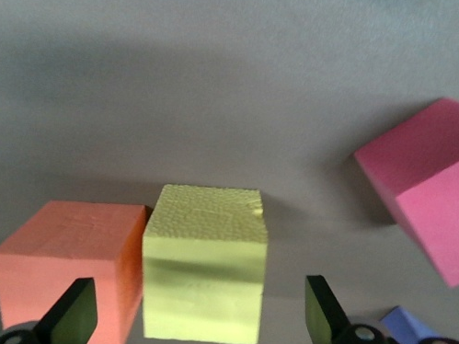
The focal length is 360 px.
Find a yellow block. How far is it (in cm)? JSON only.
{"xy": [204, 274], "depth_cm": 16.7}
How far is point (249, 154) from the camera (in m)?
0.21
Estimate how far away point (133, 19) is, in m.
0.19
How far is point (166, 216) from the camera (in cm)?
18.0
